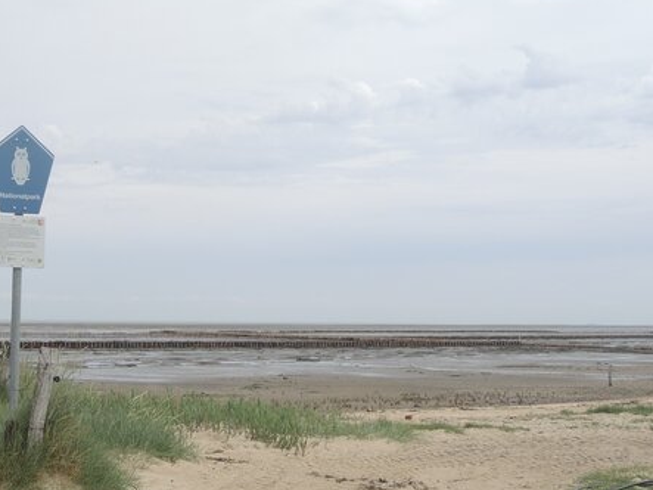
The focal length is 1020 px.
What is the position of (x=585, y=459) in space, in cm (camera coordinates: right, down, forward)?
(305, 253, 1211)

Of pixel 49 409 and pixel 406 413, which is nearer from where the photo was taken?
pixel 49 409

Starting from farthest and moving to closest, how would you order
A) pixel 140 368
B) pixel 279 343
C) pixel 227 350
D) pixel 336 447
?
pixel 279 343 → pixel 227 350 → pixel 140 368 → pixel 336 447

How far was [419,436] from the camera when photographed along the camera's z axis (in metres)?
14.3

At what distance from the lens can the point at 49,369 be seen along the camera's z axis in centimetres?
822

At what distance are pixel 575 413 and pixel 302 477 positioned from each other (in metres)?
9.39

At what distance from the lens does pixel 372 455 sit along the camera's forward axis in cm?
1235

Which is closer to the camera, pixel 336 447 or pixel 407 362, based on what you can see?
pixel 336 447

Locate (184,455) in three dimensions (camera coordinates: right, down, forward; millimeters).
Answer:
(-1478, 2195, 10546)

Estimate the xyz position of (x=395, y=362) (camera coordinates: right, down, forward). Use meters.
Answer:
(2.94, 5.01, 43.64)

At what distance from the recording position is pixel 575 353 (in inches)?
2149

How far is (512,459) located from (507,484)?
5.43 ft

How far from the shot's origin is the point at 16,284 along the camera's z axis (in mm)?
8827

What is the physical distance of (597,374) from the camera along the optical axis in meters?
36.5

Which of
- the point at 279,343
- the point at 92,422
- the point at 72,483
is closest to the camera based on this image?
the point at 72,483

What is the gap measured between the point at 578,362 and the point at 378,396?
21.4 m

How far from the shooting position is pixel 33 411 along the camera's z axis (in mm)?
8359

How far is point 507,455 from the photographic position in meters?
12.4

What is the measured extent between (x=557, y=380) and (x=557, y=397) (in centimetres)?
739

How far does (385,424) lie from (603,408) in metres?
6.24

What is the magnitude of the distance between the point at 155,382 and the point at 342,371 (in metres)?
9.64

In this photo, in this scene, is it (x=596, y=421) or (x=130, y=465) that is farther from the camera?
(x=596, y=421)

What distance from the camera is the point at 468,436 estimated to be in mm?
14405
